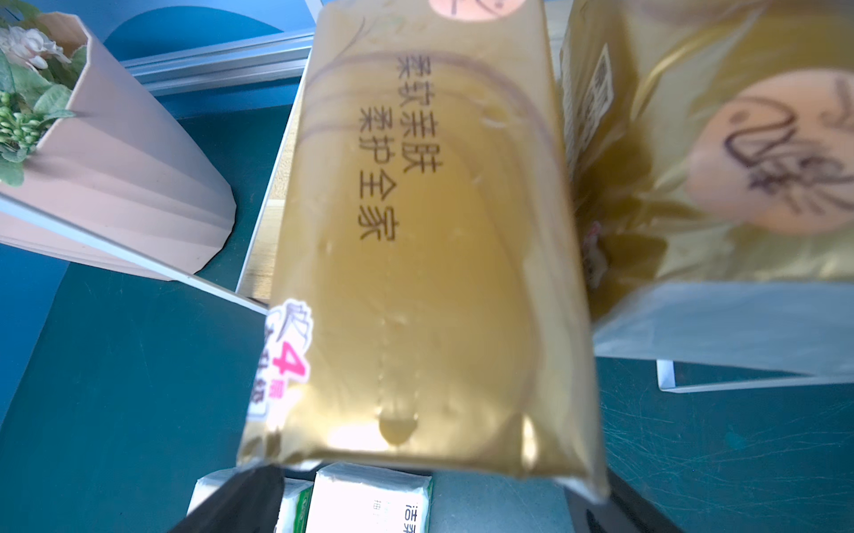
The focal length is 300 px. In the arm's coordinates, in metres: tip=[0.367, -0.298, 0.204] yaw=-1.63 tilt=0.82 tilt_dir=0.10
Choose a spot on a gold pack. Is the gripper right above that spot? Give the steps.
Gold pack: at (416, 276)
Going straight down, the gripper lands at: (458, 410)
Gap right in the image ≈ 0.007 m (measured in the arm's xy plane; from this camera angle, the point appears left of the landing spot)
Gap up in the image ≈ 0.038 m
Image right, in the arm's axes = (cos(yaw), sin(yaw)) = (cos(-1.63), sin(-1.63)) = (-0.059, -0.998)
Image up, in the arm's axes = (-sin(yaw), cos(yaw)) = (0.998, -0.059)
Move = gap right × image right + gap up × image up = 0.007 × (-0.059, -0.998) + 0.038 × (0.998, -0.059) = (0.038, -0.009) m
Goal = tip + move = (0.367, -0.298) + (0.038, -0.009) = (0.405, -0.307) m
Distance to move = √(0.038² + (-0.009)²) = 0.039 m
Lined up (within 0.02 m)? 0.039 ≥ 0.02, so no
